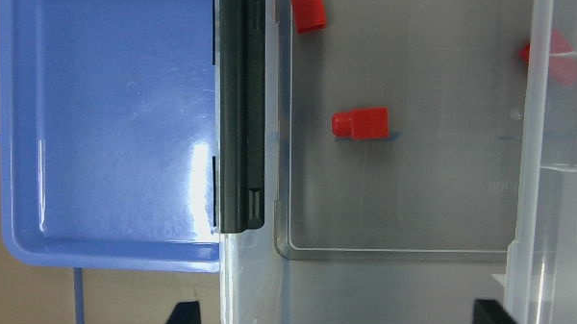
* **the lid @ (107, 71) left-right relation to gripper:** left
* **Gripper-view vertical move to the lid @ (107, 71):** up
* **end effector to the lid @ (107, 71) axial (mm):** 344
